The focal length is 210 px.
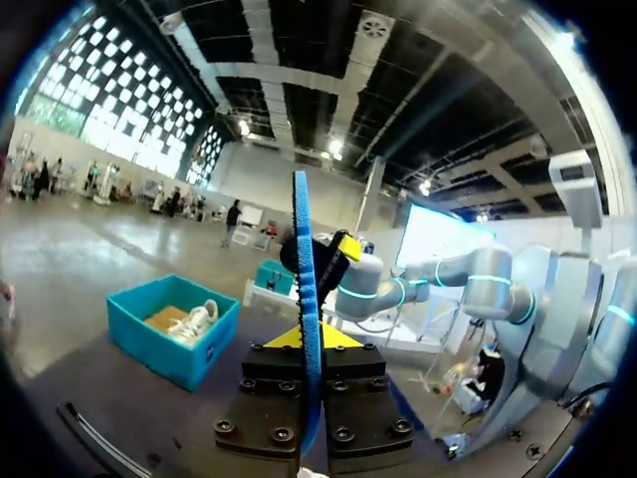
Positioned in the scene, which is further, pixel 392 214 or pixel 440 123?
pixel 392 214

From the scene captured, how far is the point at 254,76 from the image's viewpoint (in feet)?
16.34

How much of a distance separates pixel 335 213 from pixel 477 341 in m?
6.77

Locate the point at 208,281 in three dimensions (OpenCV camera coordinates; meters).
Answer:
(-1.851, 0.641, 3.233)

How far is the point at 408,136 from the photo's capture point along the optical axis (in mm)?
5348

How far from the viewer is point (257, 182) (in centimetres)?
835.5

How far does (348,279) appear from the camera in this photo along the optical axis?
0.54 metres

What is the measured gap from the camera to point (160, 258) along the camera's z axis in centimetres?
320.1

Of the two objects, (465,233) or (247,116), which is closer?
(465,233)

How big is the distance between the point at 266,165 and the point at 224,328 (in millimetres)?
8777

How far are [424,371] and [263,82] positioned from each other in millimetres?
8327

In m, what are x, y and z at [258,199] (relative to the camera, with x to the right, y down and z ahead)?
(-2.410, -1.826, 8.348)

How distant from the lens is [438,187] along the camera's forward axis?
715.2 cm

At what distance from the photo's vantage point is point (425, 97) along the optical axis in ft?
12.99

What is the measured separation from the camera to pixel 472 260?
0.41 m

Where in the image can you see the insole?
[301,259]

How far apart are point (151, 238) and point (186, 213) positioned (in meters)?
4.00

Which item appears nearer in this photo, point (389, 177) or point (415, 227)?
point (415, 227)
